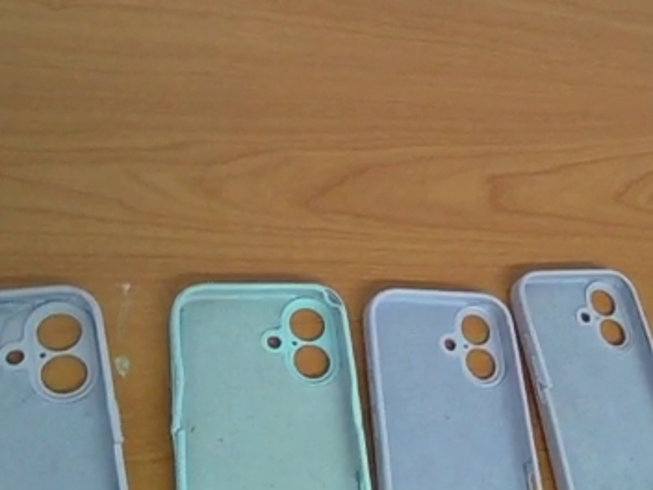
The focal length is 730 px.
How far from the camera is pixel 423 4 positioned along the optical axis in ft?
1.475

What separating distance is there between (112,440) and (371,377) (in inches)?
4.33

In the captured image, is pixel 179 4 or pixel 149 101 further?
pixel 179 4

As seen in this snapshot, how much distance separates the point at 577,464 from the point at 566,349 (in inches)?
2.33

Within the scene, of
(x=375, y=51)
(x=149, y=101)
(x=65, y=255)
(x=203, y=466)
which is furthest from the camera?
(x=375, y=51)

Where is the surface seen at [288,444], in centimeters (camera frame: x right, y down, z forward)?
(-1.5, 8.2, 30.0)

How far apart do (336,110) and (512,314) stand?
0.467ft

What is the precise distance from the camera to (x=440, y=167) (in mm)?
395

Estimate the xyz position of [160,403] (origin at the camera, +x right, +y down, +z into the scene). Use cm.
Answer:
(-6.6, 6.4, 29.7)

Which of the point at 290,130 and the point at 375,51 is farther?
the point at 375,51

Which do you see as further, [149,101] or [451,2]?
[451,2]

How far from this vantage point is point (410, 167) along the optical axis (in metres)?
0.389

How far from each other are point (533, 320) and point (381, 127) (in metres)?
0.131

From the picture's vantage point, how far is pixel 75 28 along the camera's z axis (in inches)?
14.39

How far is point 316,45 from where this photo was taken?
1.337 feet

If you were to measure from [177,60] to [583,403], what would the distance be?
26.6 cm

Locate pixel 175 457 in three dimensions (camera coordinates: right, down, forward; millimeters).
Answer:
(-58, 82, 284)

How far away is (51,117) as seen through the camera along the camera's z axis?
340 millimetres

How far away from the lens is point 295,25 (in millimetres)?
410

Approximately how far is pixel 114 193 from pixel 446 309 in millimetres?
162

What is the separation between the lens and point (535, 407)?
345mm

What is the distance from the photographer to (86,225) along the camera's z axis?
322 millimetres

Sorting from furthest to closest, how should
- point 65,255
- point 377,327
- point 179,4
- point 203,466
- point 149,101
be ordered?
1. point 179,4
2. point 149,101
3. point 377,327
4. point 65,255
5. point 203,466
